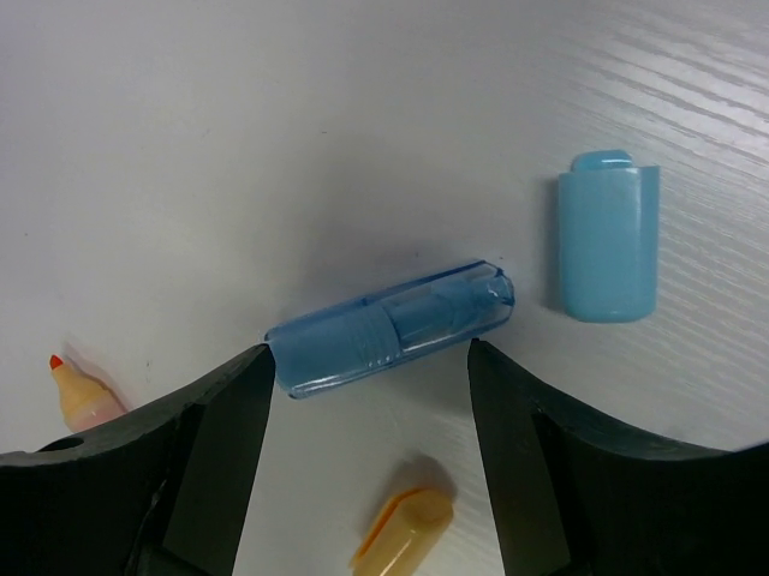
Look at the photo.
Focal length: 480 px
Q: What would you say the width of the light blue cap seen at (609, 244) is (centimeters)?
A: 2.8 cm
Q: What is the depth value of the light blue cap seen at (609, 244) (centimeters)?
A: 11.5 cm
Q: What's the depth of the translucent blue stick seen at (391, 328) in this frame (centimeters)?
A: 14.0 cm
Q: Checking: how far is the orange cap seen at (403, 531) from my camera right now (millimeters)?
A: 151 mm
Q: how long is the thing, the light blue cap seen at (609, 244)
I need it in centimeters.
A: 4.5 cm
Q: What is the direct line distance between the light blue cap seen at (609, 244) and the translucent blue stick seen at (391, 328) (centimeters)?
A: 6.3 cm
